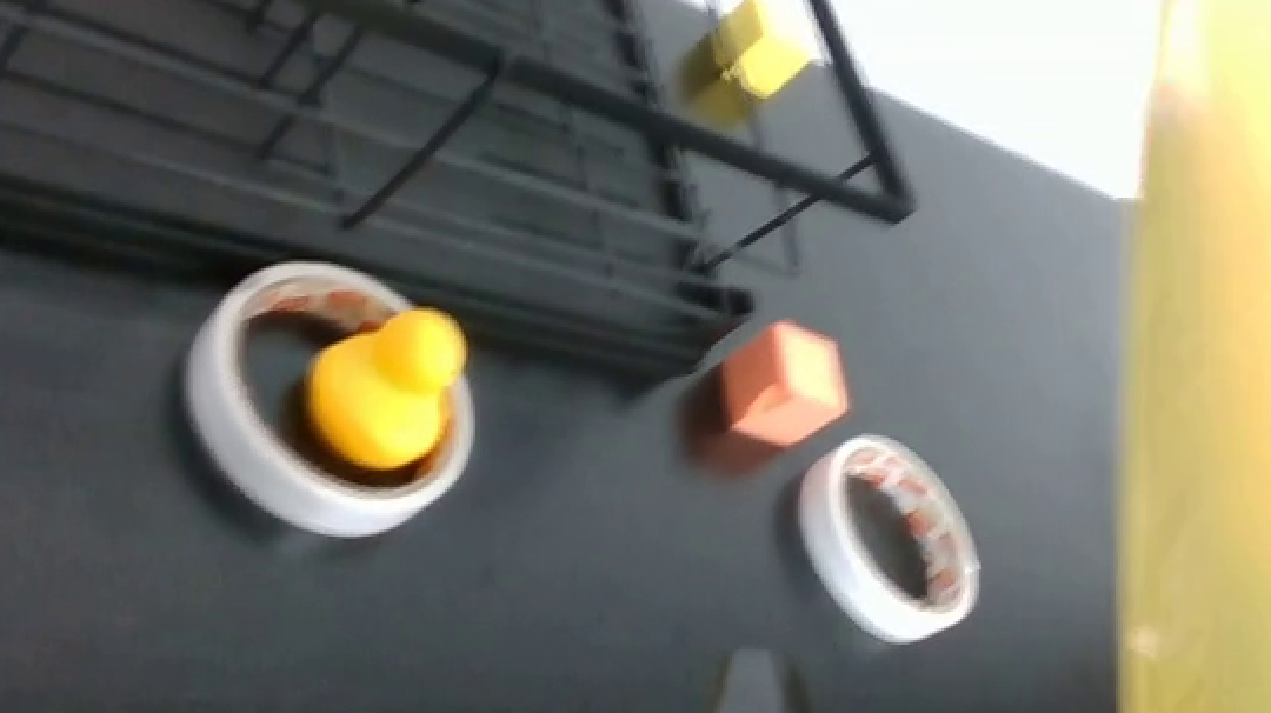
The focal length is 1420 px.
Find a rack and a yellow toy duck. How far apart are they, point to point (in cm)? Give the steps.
Rack: pixel (429, 151), depth ≈ 45.7 cm
Yellow toy duck: pixel (377, 387), depth ≈ 46.9 cm
Difference across the image ≈ 7.8 cm
Depth difference = 46.9 - 45.7 = 1.2 cm
Straight-line distance = √(difference across the image² + depth difference²) = √(7.8² + 1.2²) = 7.9 cm
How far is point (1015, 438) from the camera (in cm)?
80.3
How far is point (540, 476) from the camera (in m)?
0.54
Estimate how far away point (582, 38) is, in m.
0.69
